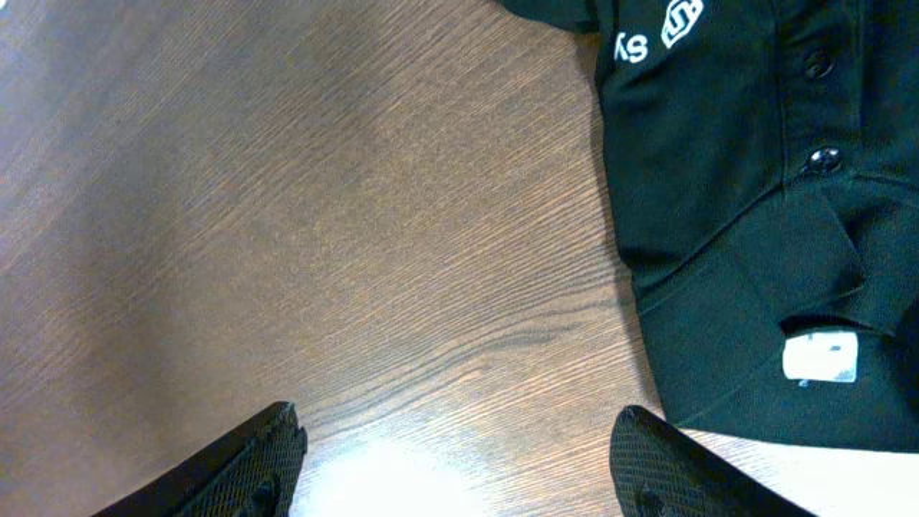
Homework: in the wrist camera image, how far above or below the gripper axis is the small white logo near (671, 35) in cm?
up by 7.6 cm
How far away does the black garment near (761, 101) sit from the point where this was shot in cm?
21.6 cm
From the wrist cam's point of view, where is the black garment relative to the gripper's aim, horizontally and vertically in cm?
right by 14.2 cm, up by 4.8 cm
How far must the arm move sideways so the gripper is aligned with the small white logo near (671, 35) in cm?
right by 9.8 cm
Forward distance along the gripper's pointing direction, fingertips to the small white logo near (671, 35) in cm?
16.5 cm
